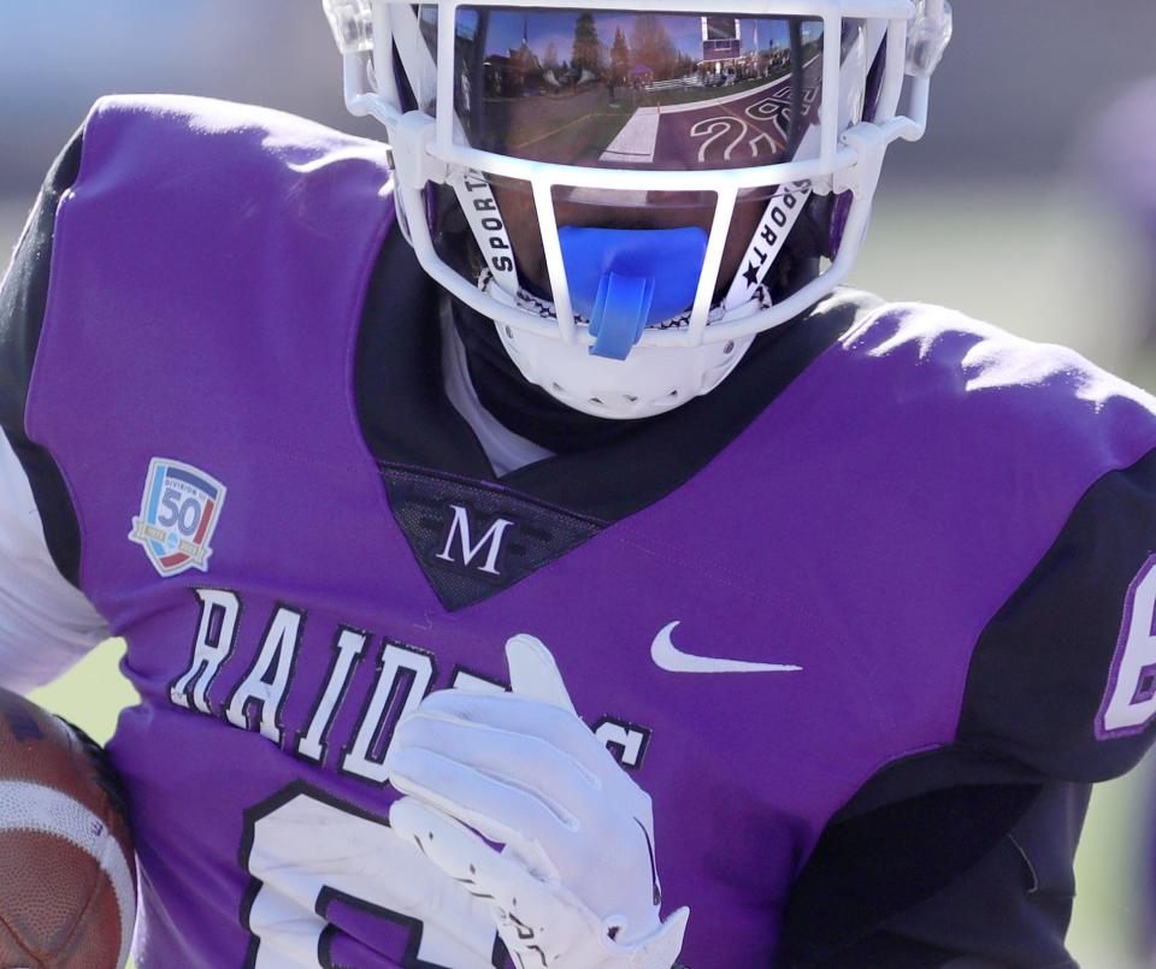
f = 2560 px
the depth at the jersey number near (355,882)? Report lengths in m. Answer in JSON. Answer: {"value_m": 1.198}
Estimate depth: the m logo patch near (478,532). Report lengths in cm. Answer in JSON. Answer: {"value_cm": 120.2}
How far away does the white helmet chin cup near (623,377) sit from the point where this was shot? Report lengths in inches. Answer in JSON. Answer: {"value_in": 45.6}
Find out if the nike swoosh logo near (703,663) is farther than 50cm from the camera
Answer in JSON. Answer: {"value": true}
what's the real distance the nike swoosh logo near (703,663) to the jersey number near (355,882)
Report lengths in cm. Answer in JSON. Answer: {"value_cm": 19.7}
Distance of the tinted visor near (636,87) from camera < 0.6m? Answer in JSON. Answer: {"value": false}
